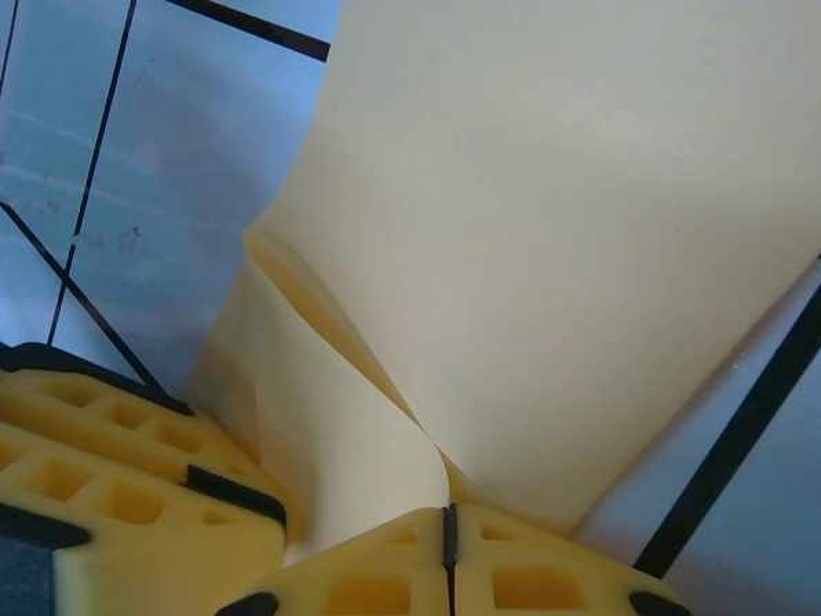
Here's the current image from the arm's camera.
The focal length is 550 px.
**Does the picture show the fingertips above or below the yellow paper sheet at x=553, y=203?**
below

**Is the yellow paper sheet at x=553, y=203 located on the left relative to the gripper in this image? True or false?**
false

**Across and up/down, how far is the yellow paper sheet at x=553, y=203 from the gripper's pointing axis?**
right by 1.6 cm, then up by 5.3 cm

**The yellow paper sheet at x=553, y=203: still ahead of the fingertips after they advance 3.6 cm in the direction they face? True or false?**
false

